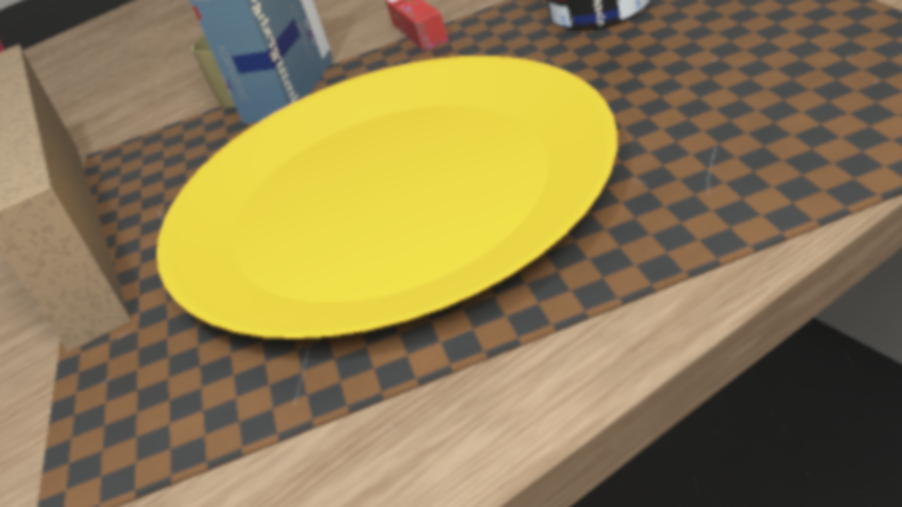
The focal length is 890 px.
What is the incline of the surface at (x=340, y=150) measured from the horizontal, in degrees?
0 degrees.
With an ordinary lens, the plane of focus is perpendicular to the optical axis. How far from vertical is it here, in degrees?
36 degrees.
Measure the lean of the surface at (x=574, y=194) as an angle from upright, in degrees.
68 degrees.
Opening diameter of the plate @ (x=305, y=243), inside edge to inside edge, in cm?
24 cm.
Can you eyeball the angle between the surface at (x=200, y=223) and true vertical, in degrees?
69 degrees.
